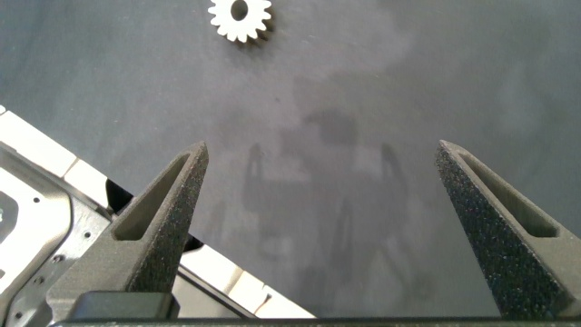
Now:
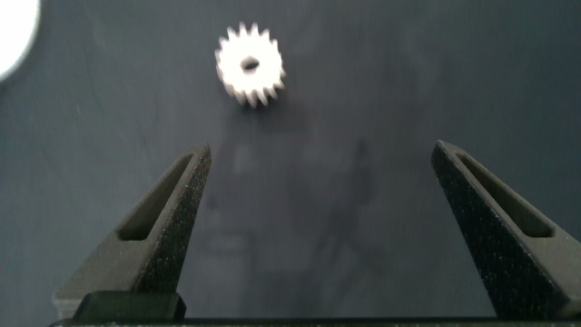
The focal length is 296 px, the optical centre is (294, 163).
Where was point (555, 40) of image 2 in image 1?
out of view
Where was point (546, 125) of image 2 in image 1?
out of view
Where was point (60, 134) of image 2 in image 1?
out of view
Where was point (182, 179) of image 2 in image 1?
on the gripper
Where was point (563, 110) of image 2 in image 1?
out of view
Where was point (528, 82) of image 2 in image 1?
out of view
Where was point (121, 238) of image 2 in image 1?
on the gripper
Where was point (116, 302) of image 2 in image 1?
on the gripper
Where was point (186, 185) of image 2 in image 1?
on the gripper
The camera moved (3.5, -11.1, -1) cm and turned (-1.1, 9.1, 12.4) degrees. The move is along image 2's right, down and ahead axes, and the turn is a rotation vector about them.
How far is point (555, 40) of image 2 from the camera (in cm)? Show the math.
Match in image 1: out of view, so can't triangulate
Depth ~ 23.5 cm
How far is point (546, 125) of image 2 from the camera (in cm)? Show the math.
Match in image 1: out of view, so can't triangulate
Depth ~ 24.8 cm
